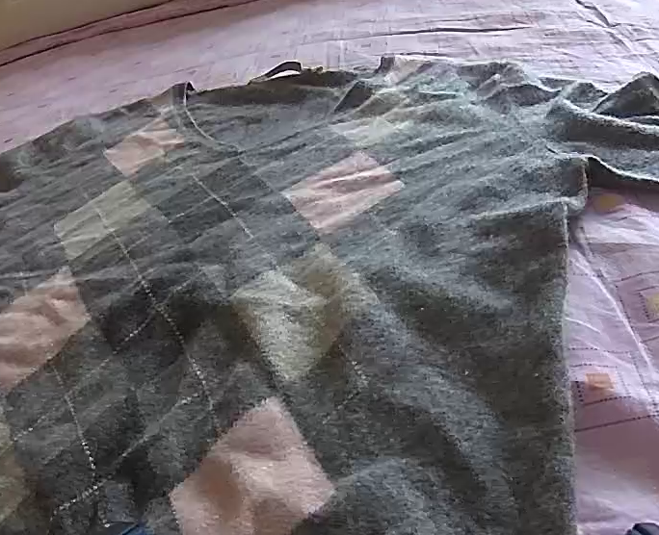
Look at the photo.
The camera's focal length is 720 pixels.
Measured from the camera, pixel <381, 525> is 22.8 centimeters away.
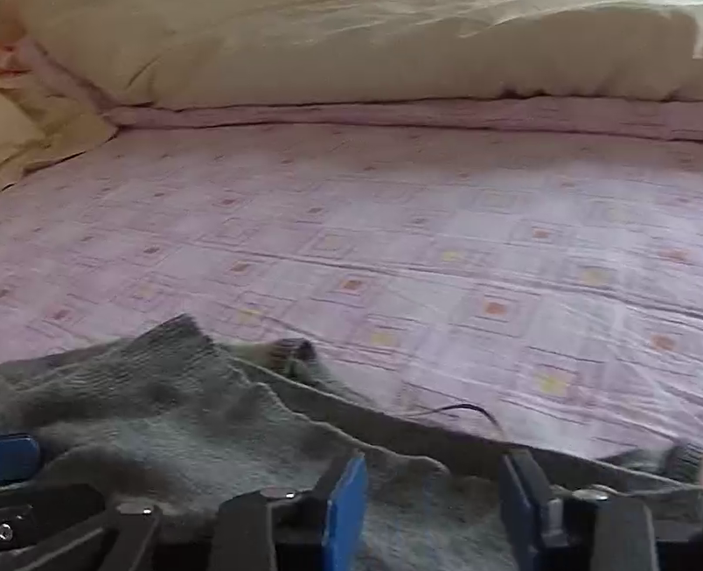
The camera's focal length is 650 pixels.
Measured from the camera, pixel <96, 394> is 26.9 centimeters away.
